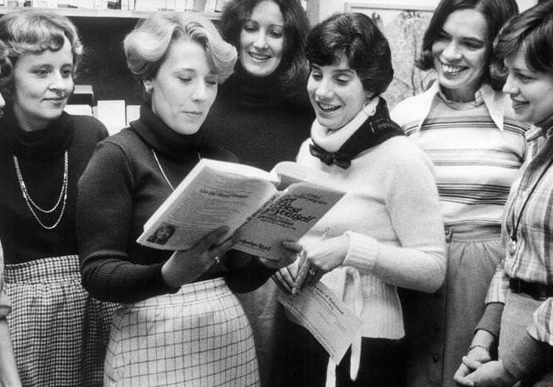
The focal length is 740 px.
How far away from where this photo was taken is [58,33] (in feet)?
6.42

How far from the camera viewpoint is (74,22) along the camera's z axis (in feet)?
8.96

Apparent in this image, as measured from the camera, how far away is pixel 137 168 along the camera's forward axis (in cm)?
162

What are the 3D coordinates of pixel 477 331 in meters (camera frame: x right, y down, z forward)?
(0.50, 0.34, 1.85)

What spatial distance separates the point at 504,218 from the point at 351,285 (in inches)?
16.7

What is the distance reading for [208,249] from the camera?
1496mm

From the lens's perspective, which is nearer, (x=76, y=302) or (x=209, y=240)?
(x=209, y=240)

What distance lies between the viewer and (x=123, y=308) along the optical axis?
1.67m

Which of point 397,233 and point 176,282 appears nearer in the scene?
point 176,282

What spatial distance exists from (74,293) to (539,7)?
1.34 metres

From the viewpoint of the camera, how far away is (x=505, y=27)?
1755mm

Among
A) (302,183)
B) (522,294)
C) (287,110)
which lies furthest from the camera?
(287,110)

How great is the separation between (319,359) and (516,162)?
0.77m

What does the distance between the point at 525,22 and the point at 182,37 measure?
0.78 meters

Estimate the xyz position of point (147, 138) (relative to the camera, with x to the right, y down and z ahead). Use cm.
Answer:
(-29, -12, 167)

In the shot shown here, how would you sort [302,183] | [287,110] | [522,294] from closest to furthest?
1. [302,183]
2. [522,294]
3. [287,110]

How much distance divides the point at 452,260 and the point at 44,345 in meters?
1.11

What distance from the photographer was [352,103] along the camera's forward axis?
1939mm

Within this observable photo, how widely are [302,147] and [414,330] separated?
24.0 inches

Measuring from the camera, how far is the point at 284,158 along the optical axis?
233cm

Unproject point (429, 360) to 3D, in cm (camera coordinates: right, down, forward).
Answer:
(41, 45, 203)

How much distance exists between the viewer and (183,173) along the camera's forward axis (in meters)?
1.70

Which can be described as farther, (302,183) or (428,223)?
(428,223)
